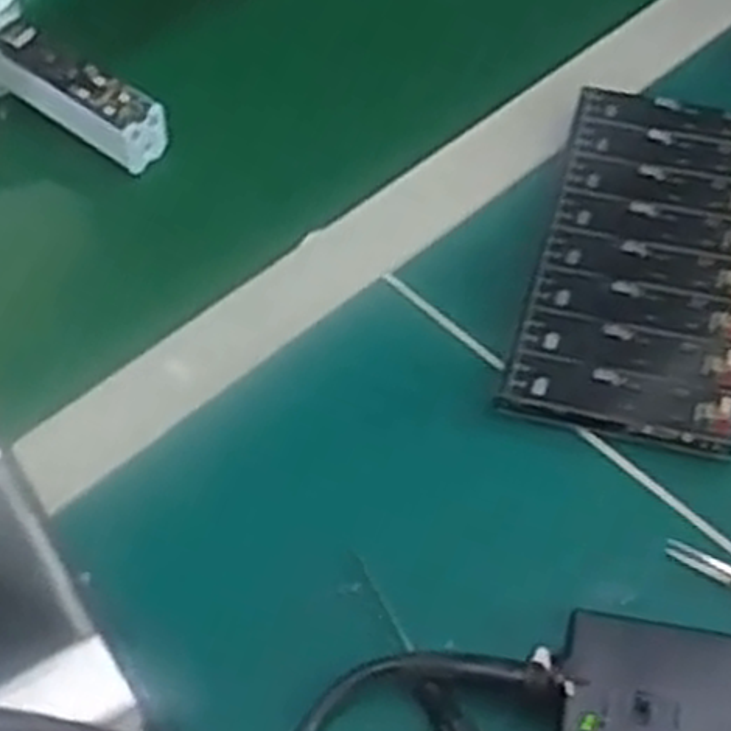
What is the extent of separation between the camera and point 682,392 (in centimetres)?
51.0

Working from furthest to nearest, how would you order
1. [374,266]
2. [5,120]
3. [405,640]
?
[5,120] > [374,266] > [405,640]

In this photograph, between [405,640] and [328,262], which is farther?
[328,262]

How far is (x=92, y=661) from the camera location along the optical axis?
1.012 feet

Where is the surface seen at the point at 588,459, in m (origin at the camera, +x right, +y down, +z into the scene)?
(0.091, 0.039, 0.505)

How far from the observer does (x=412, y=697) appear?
1.453 feet

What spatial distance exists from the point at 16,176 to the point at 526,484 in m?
0.368

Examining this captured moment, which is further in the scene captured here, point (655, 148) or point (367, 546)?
point (655, 148)

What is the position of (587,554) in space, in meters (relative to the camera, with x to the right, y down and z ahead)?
(0.086, 0.073, 0.479)

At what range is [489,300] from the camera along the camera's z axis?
564mm

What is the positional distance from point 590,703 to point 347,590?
0.347 feet

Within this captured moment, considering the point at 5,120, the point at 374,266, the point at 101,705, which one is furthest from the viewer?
the point at 5,120

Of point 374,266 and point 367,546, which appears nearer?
point 367,546

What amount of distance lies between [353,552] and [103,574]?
0.096m

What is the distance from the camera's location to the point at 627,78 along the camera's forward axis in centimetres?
64.8

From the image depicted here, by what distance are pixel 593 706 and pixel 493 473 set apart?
0.376 ft

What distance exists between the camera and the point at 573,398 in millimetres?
517

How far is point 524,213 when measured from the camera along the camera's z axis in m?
0.588

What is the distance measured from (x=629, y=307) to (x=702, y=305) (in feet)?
0.103

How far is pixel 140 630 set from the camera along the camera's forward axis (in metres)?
0.463

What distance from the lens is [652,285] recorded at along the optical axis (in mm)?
549

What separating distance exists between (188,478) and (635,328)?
0.656 ft

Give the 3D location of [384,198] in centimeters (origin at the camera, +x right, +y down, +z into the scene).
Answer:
(0.9, -8.1, 60.3)
